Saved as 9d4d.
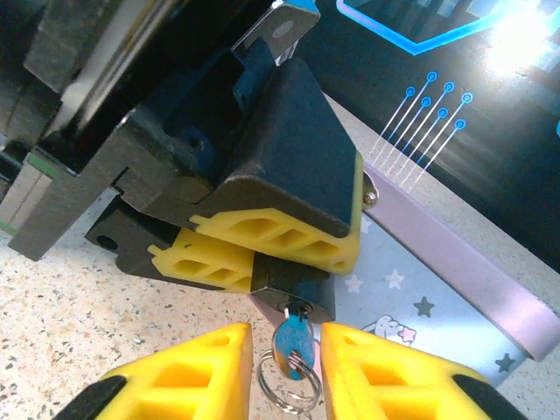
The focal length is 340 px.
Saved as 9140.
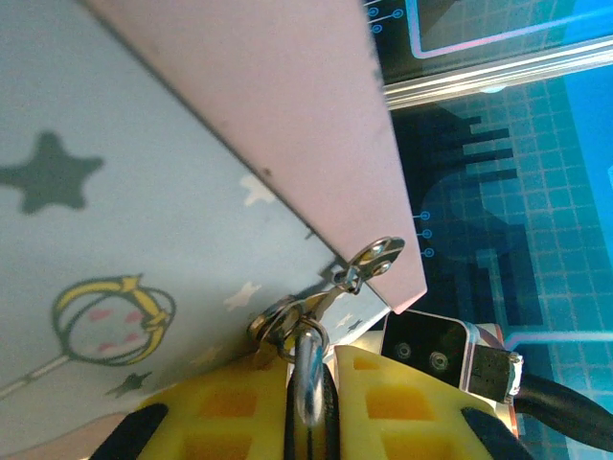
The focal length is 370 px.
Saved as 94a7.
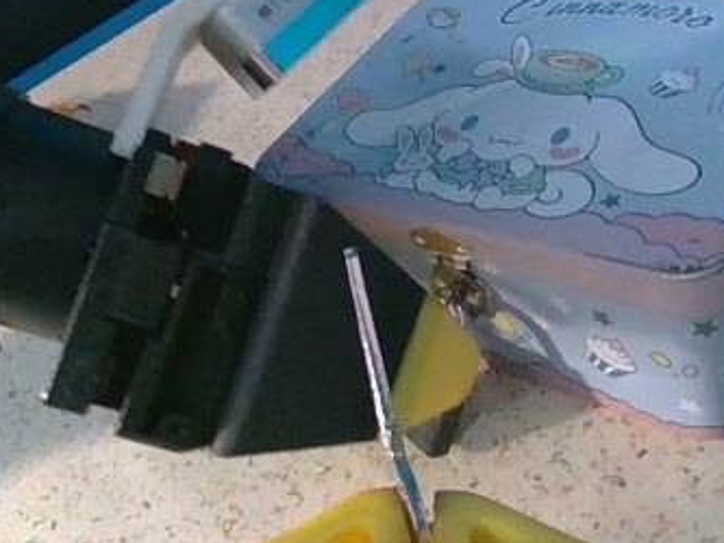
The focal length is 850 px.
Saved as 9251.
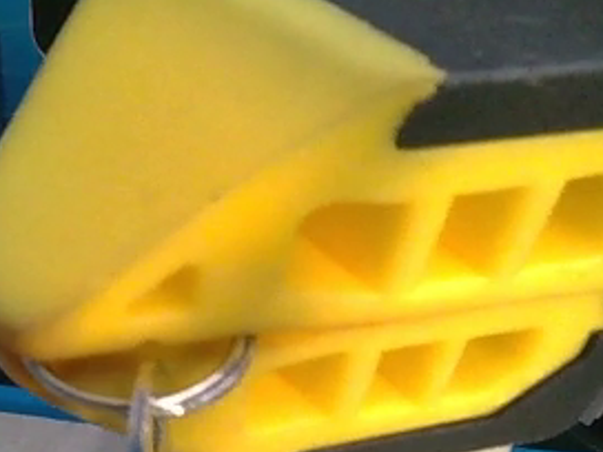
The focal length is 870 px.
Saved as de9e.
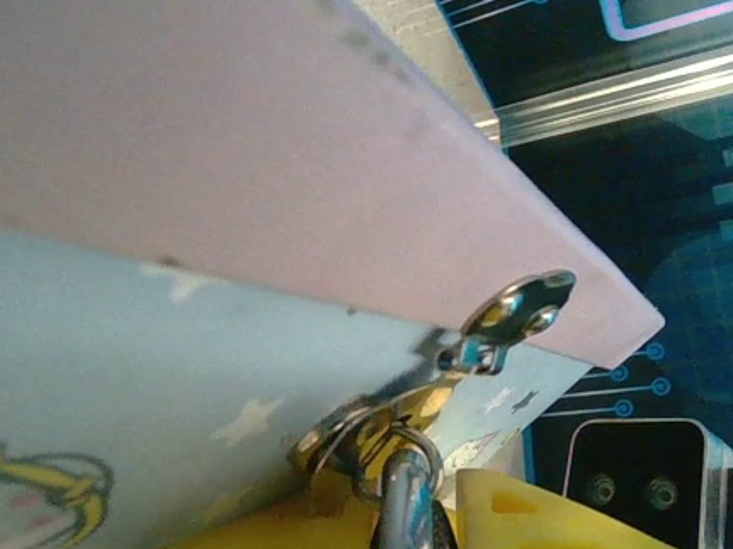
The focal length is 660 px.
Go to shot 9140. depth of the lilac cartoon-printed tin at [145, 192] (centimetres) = 4.0
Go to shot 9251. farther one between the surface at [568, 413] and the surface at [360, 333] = surface at [568, 413]
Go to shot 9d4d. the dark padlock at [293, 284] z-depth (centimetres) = 10.0
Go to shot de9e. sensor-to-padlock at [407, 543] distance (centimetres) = 6.4
